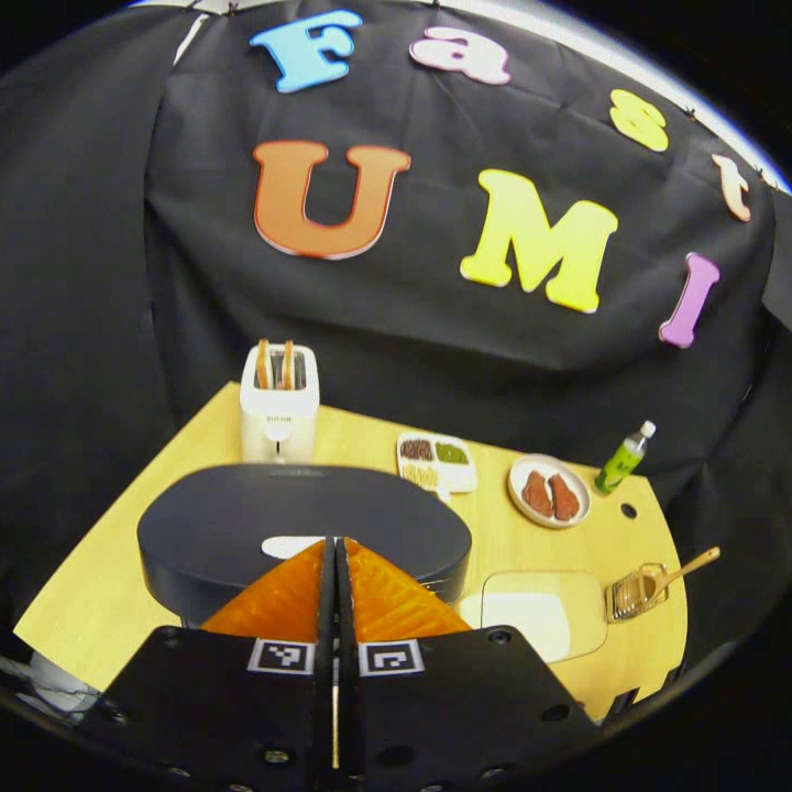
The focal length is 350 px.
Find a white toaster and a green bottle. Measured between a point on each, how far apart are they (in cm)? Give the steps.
White toaster: at (277, 407), depth ≈ 47.3 cm
Green bottle: at (624, 457), depth ≈ 52.4 cm
Gap across the image ≈ 65.3 cm
Depth gap = 52.4 − 47.3 = 5.1 cm
Distance = √(gap across the image² + depth gap²) = √(65.3² + 5.1²) = 65.5 cm
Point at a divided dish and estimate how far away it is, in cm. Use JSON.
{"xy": [437, 462], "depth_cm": 62.6}
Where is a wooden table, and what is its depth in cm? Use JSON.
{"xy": [107, 594], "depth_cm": 30.9}
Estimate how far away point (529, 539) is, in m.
0.487
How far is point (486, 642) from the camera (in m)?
0.062
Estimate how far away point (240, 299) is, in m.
0.727
